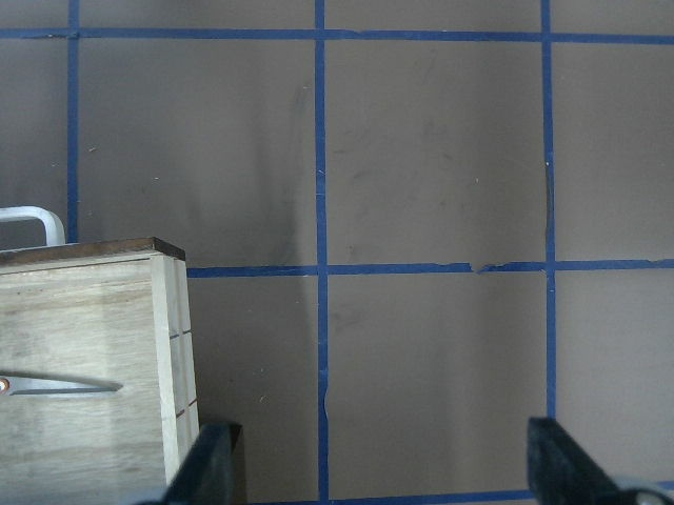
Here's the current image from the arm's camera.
Operator: How far is the surface at (515, 463) from where the picture was taken?
Robot: 50.9 cm.
Operator: camera to the surface at (154, 190) distance pls
Robot: 48.4 cm.
Operator: Along the viewing direction, how far away is the surface at (600, 327)?
Robot: 51.4 cm.
Operator: Let me know the depth of the surface at (298, 82).
Robot: 49.3 cm.
Operator: Depth of the surface at (363, 305) from the viewer?
Robot: 49.8 cm.
Operator: Estimate how far from the lens the surface at (656, 41) is.
Robot: 51.8 cm.
Operator: Range to the surface at (431, 211)?
Robot: 50.2 cm.
Operator: Give me the direct distance from the surface at (298, 82) to the surface at (154, 190).
Robot: 18.0 cm.
